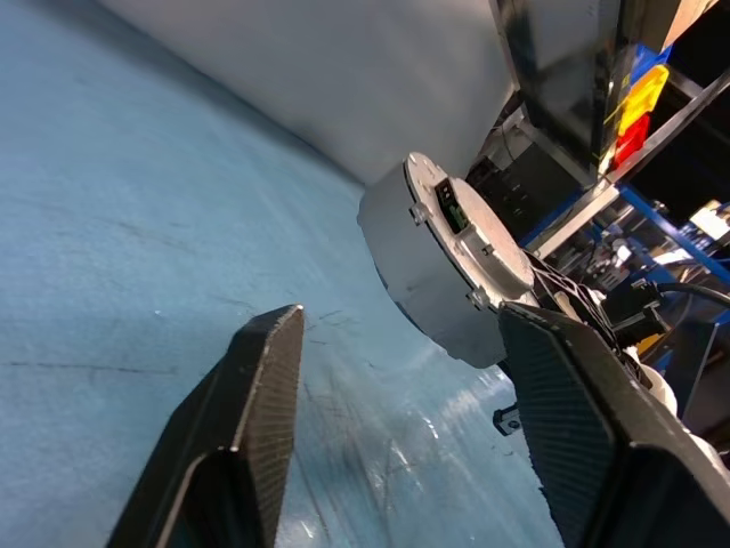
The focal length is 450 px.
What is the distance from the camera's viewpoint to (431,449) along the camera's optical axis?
0.308 m

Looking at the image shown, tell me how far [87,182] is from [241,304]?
0.106m

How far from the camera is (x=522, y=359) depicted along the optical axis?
0.303 feet

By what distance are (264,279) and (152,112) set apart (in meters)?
0.192

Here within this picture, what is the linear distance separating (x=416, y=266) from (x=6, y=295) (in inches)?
5.69

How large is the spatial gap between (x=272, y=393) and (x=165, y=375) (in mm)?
129

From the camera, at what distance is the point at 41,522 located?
0.117m

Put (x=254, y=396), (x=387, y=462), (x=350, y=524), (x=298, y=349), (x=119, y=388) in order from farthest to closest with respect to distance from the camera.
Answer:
1. (x=387, y=462)
2. (x=350, y=524)
3. (x=119, y=388)
4. (x=298, y=349)
5. (x=254, y=396)

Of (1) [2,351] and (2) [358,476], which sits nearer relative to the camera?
(1) [2,351]

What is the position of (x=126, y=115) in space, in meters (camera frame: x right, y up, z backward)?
(-0.181, 0.122, -0.336)

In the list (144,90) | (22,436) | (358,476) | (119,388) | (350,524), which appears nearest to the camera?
(22,436)

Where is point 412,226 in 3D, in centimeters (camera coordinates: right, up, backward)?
(1.5, 1.6, -14.5)

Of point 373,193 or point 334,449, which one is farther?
point 334,449

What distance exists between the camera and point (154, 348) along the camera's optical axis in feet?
0.632

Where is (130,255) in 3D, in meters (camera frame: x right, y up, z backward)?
(-0.119, 0.011, -0.226)

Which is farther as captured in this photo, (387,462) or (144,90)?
(144,90)

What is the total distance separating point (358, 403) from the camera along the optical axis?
10.95 inches

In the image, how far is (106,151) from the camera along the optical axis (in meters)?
0.279

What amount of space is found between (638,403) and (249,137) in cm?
52.0

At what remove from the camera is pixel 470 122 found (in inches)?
34.31

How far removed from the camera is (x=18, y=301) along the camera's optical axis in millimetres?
159

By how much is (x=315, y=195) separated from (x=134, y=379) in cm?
40.4

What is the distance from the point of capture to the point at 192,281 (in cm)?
24.9
